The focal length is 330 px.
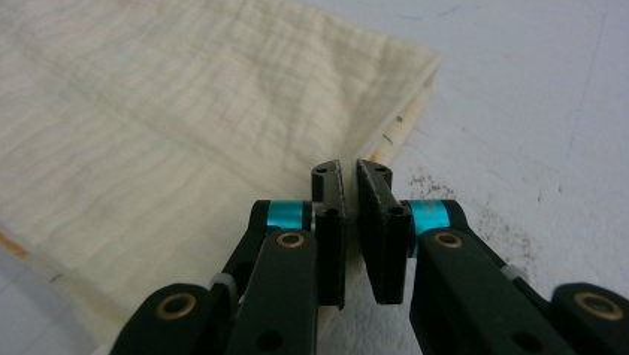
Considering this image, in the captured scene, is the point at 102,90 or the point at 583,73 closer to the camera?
the point at 102,90

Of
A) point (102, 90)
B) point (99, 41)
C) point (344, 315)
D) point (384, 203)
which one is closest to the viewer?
point (384, 203)

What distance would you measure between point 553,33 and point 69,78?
235 millimetres

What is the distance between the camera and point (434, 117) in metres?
0.137

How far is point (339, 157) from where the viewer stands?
0.106 m

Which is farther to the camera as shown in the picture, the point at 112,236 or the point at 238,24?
the point at 238,24

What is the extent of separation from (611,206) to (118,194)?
0.558 feet

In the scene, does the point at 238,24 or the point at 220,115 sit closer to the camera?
the point at 220,115

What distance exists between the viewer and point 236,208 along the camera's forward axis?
0.095 meters

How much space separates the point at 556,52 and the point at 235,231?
0.590ft

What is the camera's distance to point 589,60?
0.161 m

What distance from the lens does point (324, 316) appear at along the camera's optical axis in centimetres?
9.7

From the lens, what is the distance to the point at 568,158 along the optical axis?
131 mm

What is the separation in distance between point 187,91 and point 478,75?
130 millimetres

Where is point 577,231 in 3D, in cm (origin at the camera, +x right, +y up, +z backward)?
(9.4, -1.9, -11.5)

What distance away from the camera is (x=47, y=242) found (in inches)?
3.32

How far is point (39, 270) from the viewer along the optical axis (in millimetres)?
88

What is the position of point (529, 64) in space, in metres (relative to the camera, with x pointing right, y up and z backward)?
(0.105, 0.055, -0.158)

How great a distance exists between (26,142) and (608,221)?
20.4cm

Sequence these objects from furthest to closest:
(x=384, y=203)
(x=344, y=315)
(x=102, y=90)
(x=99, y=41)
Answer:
1. (x=99, y=41)
2. (x=102, y=90)
3. (x=344, y=315)
4. (x=384, y=203)

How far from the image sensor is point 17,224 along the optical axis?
0.092m

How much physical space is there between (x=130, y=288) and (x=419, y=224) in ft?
0.240

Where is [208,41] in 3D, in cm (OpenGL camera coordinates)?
(-4.5, 5.8, -13.7)
